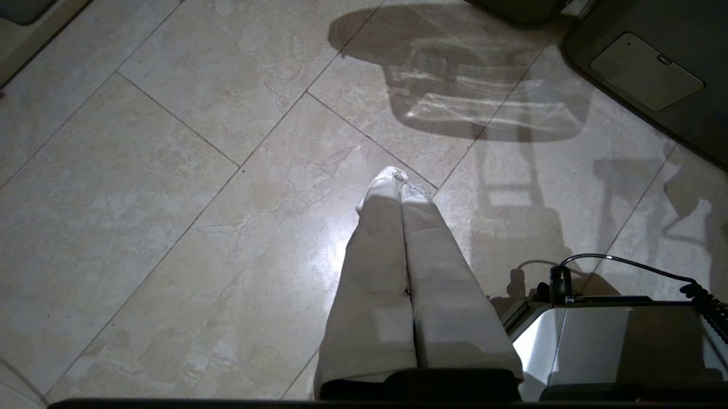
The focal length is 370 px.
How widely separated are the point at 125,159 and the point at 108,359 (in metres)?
0.368

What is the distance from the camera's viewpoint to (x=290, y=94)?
0.768 meters

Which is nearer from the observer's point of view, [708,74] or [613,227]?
[708,74]

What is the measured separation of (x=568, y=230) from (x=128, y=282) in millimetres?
841

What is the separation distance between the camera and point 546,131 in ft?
2.537

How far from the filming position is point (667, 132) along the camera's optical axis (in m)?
0.765

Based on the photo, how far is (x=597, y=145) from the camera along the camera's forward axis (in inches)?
30.39

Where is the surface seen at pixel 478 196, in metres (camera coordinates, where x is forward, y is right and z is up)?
(0.741, 0.221, 0.030)

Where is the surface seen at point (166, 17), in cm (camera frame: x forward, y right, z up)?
(80.0, -43.8, 42.6)

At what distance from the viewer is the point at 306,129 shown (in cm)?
74.1

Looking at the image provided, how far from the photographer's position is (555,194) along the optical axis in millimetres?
752

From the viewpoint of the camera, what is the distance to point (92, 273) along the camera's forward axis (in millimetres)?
661

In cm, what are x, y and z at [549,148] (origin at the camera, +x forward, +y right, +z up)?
(76.8, 37.7, 13.2)

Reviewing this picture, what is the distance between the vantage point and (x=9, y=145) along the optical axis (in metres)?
0.726

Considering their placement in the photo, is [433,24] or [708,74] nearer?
[708,74]

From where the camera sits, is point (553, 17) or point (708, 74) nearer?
point (708, 74)

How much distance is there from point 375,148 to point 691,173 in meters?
0.652

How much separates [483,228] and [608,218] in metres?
0.260

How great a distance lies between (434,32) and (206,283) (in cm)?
69.7

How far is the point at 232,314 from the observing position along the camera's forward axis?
2.199 feet

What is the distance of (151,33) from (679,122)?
1103mm
